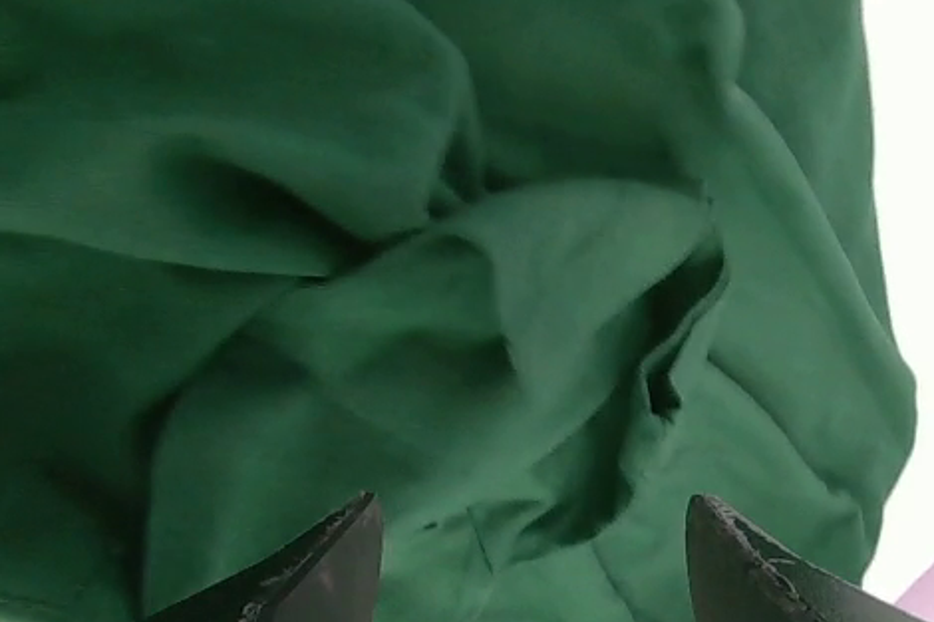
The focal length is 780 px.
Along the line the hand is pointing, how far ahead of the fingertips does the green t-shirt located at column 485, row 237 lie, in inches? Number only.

1.9

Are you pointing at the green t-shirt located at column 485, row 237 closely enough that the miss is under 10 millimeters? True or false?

False

